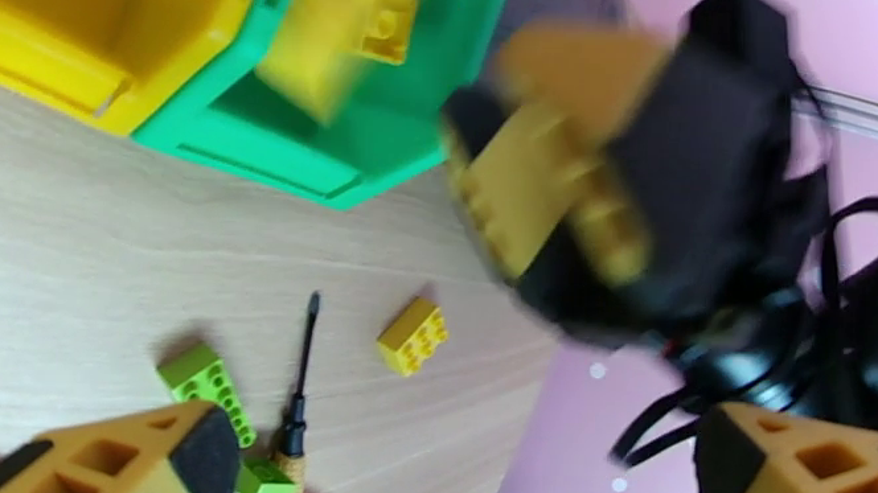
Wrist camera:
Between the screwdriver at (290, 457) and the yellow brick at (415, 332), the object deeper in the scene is the yellow brick.
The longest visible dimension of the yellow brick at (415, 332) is 2.1 inches.
